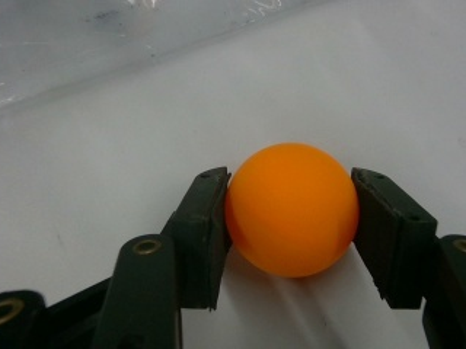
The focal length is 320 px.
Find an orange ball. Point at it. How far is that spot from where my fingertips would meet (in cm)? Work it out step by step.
Where the fingertips would meet: pixel (287, 198), depth ≈ 11.2 cm
Orange ball: pixel (291, 197), depth ≈ 7.0 cm
Forward = object depth - fingertip depth = 7.0 - 11.2 = -4.2 cm
Right of the fingertips ≈ -0.3 cm
Down from the fingertips ≈ -0.3 cm
Distance = sqrt(forward^2 + right^2 + down^2) = sqrt((-4.2)^2 + (-0.3)^2 + (-0.3)^2) = 4.2 cm
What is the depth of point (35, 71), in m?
0.13
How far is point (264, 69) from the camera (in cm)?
14.1
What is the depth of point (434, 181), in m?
0.12
